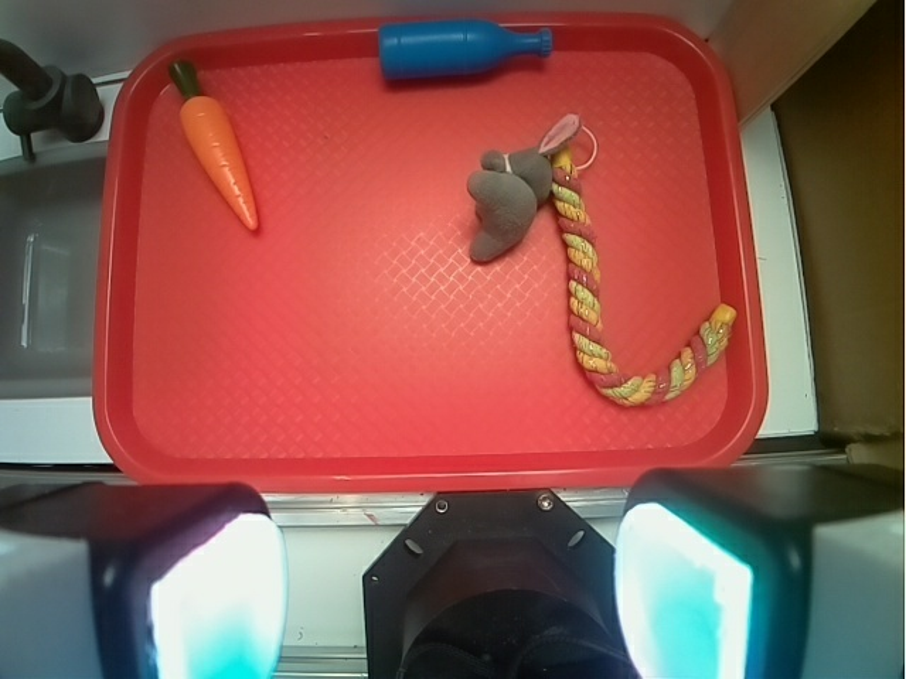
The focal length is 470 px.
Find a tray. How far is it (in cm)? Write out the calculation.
Pixel: (356, 410)
Edges: (101, 264), (752, 244)
Size in the image = sqrt((752 - 101)^2 + (264 - 244)^2) = 651 px
Actual size: about 40.8 cm
Distance = focal length * actual size / size in the image = 470 * 40.8 / 651 = 29.5 cm
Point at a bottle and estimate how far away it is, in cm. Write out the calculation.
Pixel: (456, 47)
Edges: (378, 53), (552, 41)
Size in the image = sqrt((552 - 378)^2 + (53 - 41)^2) = 174 px
Actual size: about 11.1 cm
Distance = focal length * actual size / size in the image = 470 * 11.1 / 174 = 30.0 cm
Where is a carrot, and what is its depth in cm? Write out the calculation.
Pixel: (217, 150)
Edges: (195, 154), (235, 137)
Size in the image = sqrt((235 - 195)^2 + (154 - 137)^2) = 43 px
Actual size: about 2.7 cm
Distance = focal length * actual size / size in the image = 470 * 2.7 / 43 = 29.5 cm
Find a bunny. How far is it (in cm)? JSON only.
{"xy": [506, 202], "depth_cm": 25.3}
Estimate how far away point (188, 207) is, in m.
0.302
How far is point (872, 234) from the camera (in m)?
0.236
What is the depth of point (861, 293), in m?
0.247
